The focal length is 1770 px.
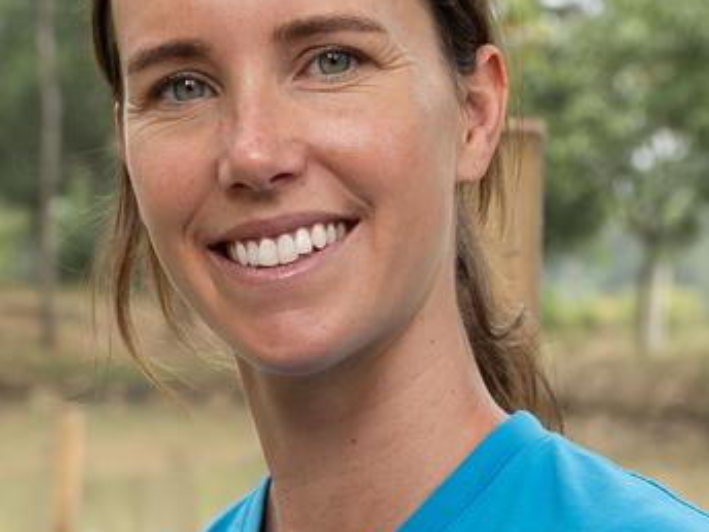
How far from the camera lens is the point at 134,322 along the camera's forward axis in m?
1.31

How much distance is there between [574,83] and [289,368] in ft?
49.4

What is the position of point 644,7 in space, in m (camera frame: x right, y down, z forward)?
(2.29, -2.04, 14.00)

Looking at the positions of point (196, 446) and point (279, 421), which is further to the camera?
point (196, 446)

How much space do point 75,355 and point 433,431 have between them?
17870mm

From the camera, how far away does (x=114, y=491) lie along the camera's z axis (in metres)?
13.3

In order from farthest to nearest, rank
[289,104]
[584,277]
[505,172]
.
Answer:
[584,277] > [505,172] > [289,104]

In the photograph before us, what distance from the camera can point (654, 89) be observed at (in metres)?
14.1

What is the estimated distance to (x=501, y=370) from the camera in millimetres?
1200

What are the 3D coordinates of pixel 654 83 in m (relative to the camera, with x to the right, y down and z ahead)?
(2.40, -1.46, 14.21)

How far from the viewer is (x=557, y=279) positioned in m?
30.3

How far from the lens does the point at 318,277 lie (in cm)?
98

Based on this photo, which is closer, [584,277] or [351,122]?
[351,122]

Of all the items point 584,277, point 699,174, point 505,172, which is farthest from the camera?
point 584,277

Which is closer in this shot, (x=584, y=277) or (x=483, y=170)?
(x=483, y=170)

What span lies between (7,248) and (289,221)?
17397mm

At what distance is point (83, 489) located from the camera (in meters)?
13.4

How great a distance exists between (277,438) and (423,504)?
0.13 metres

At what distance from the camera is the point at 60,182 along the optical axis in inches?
871

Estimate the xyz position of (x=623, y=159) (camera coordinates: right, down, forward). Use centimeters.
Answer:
(251, -99, 1655)

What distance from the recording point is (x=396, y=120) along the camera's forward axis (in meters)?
0.99

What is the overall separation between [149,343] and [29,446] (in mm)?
14383

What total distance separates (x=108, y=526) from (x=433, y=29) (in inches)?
441
